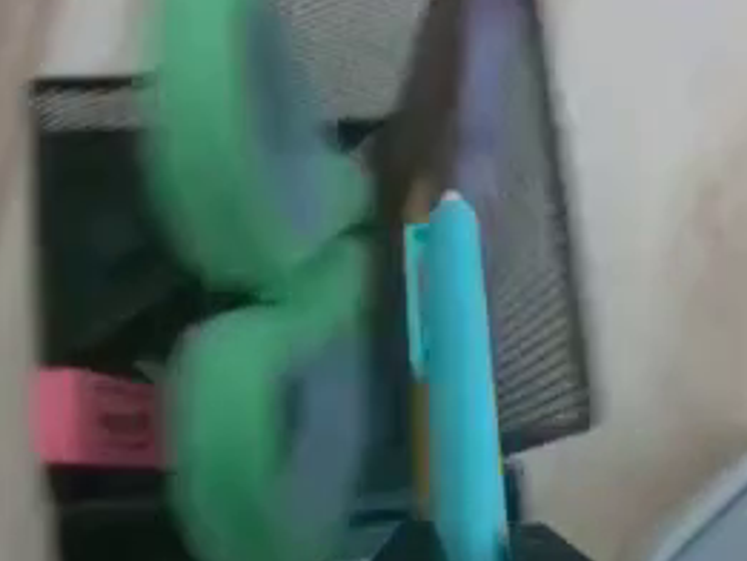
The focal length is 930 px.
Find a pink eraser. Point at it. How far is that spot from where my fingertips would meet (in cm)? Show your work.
Where the fingertips would meet: pixel (473, 559), depth ≈ 10.9 cm
Pink eraser: pixel (93, 410), depth ≈ 22.4 cm
Forward = object depth − fingertip depth = 22.4 − 10.9 = 11.5 cm
Right of the fingertips ≈ -8.1 cm
Down from the fingertips ≈ -1.6 cm
Total distance = √(forward² + right² + down²) = √(11.5² + (-8.1)² + (-1.6)²) = 14.2 cm
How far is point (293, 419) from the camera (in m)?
0.114
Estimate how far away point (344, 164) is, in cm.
14.8
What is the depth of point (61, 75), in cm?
25.6
